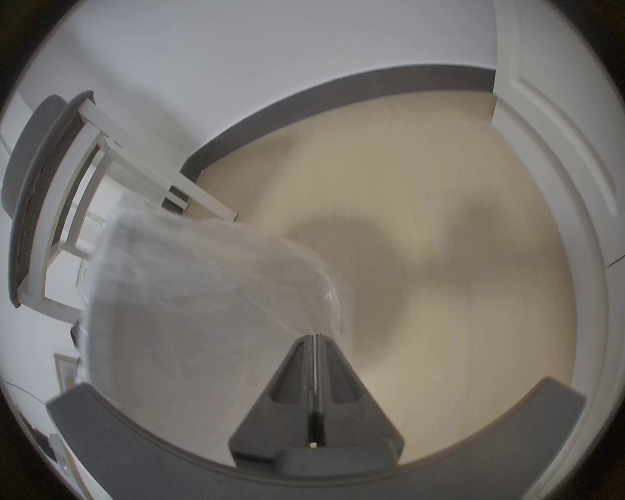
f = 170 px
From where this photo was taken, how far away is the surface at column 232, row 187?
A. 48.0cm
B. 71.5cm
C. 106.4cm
A
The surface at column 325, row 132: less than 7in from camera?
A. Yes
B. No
B
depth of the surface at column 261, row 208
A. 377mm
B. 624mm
A
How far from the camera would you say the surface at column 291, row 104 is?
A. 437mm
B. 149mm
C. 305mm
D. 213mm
A
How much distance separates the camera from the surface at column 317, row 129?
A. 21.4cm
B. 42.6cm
B
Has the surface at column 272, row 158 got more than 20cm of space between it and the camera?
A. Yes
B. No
A
